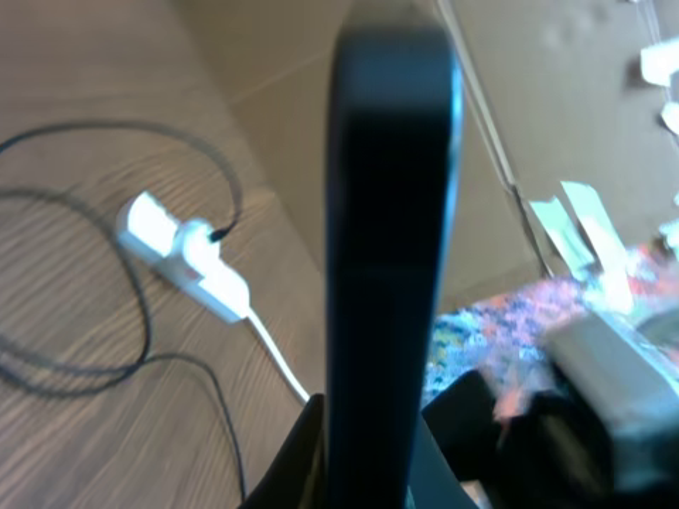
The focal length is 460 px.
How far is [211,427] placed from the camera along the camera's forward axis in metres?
0.500

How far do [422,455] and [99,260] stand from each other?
0.452m

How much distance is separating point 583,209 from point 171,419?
850 mm

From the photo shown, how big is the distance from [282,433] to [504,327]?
2.047 ft

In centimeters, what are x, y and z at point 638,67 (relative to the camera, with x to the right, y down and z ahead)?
(54.3, -34.0, 82.3)

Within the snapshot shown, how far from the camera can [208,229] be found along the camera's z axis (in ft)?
1.754

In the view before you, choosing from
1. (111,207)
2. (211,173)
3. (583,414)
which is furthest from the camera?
(211,173)

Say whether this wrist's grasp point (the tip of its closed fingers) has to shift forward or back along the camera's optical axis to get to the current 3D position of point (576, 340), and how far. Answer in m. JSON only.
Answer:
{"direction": "forward", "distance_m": 0.053}

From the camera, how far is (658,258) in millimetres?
946

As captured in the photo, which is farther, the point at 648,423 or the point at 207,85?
the point at 207,85

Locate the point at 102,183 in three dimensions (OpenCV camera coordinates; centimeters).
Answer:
(-25.4, -7.7, 49.2)

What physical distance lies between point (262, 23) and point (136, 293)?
608mm

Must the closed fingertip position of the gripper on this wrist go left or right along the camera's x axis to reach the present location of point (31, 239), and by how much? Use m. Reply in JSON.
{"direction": "left", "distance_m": 0.259}

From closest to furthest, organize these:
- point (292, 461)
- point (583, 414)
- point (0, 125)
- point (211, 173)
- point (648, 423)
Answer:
point (292, 461)
point (648, 423)
point (583, 414)
point (0, 125)
point (211, 173)

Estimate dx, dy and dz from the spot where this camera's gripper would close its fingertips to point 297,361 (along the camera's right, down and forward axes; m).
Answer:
(-0.068, 0.141, 0.657)

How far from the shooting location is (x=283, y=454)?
0.066 metres

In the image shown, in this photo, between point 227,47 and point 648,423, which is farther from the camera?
point 227,47

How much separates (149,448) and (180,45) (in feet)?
2.244

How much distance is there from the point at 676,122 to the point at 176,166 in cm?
89.3

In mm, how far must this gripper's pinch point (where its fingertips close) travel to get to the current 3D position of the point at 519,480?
136

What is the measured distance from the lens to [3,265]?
1.162 ft

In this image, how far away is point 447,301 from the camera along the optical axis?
1029 mm

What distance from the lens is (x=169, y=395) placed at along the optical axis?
0.461 metres

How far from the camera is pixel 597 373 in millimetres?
139

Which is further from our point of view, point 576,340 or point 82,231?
point 82,231

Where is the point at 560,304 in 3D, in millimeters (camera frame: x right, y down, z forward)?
(490, 111, 1010)

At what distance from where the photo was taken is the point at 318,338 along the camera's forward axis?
87.0 centimetres
